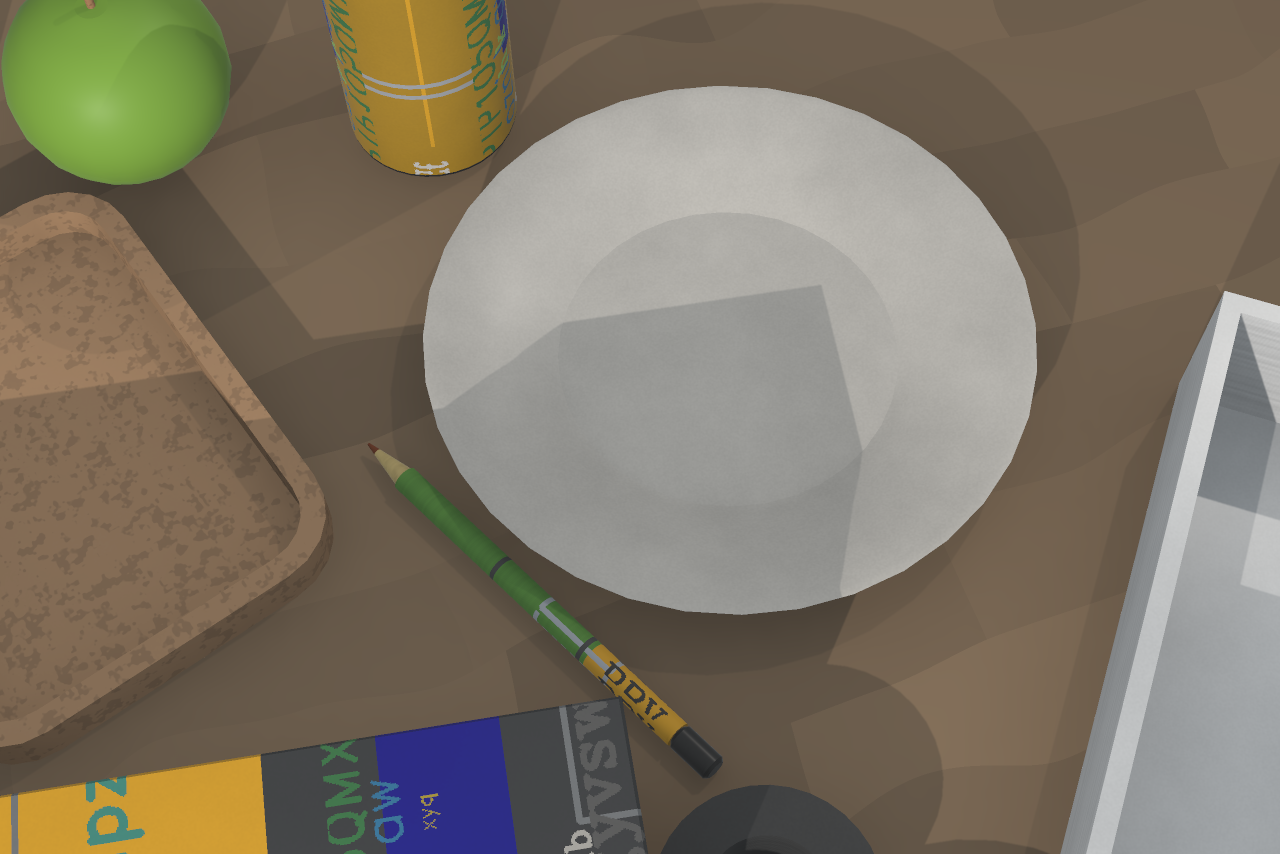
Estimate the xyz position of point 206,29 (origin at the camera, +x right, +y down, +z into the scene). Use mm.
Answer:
(-130, -119, 565)

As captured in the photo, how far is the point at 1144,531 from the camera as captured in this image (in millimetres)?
528

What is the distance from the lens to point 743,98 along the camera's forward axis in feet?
1.928

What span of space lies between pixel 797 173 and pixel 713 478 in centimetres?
10.6

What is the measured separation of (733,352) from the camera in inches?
22.03

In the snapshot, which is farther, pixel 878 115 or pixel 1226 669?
pixel 878 115

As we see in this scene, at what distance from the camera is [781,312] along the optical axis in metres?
0.566

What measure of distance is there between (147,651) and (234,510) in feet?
0.167

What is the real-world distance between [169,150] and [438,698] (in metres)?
0.186

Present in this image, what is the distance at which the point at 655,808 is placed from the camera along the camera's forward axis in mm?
499

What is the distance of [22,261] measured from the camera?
578mm

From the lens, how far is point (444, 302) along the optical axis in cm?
55.4

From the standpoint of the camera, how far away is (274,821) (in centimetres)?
43.1

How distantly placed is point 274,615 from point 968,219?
0.234m

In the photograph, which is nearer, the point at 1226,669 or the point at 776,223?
the point at 1226,669

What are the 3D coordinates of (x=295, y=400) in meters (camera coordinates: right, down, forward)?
(-0.102, -0.008, 0.558)

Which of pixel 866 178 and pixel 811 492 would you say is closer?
pixel 811 492
